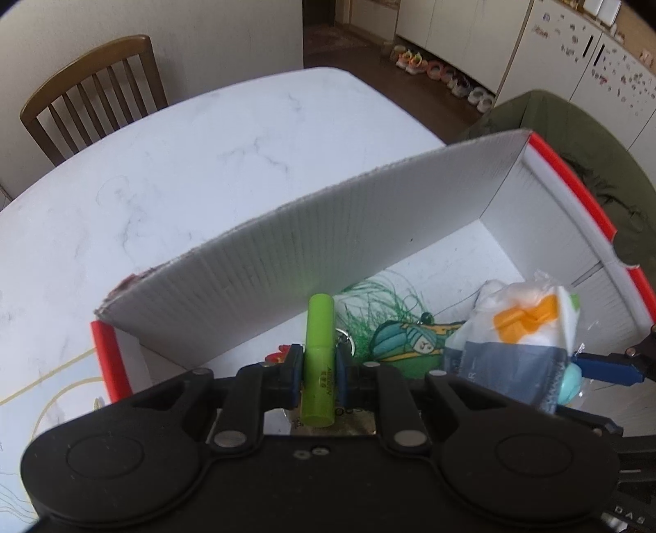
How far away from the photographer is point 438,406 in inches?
3.09

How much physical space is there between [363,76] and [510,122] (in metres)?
1.619

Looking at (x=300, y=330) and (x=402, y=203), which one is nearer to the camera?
(x=402, y=203)

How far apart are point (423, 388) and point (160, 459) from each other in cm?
7.9

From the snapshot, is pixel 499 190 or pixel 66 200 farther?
pixel 66 200

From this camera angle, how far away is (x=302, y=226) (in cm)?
13.4

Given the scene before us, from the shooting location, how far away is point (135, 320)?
4.54 inches

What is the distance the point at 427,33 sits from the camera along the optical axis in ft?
4.997

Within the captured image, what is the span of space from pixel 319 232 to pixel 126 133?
1.157ft

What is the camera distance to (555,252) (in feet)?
0.610

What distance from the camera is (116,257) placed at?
0.233m

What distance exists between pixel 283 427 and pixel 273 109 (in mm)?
331

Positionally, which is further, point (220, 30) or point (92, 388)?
point (220, 30)

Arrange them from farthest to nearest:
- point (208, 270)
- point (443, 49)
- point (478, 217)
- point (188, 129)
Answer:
1. point (443, 49)
2. point (188, 129)
3. point (478, 217)
4. point (208, 270)

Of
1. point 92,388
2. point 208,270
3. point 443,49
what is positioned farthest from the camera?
point 443,49

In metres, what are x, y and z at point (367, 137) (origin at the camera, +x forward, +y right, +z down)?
(0.300, 0.047, -0.152)

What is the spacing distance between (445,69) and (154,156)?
217.4 cm

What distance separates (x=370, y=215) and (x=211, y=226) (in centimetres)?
15.0

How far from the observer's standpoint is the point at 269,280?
6.11 inches

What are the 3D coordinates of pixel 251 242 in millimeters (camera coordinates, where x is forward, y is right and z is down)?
(123, -29, -15)

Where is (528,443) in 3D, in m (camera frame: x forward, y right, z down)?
(0.049, 0.046, 0.036)

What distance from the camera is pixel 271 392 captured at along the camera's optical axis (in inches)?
3.82

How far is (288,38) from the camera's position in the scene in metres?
0.877
